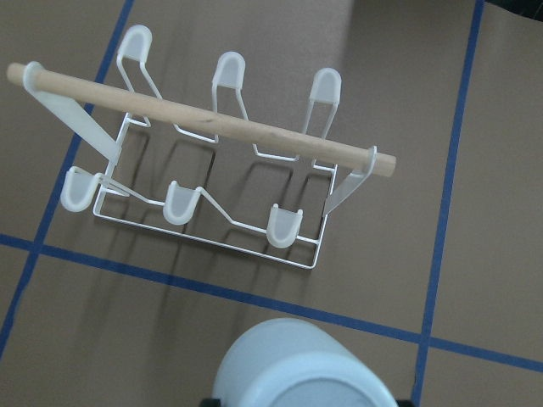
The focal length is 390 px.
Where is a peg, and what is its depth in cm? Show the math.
Position in the image: (285, 225)
Opposite edges: (278, 248), (287, 210)
Span in the image = √((287 − 278)² + (248 − 210)²) = 39 px
Actual span ≈ 2.5 cm
Depth = focal length × actual span ÷ span in the image = 390 × 2.5 ÷ 39 = 25.0 cm
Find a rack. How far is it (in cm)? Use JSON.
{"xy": [204, 125], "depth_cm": 24.2}
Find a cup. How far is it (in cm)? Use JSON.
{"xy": [301, 369], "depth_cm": 14.4}
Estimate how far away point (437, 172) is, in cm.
42.8
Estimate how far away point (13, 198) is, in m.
0.400
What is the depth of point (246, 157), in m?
0.418
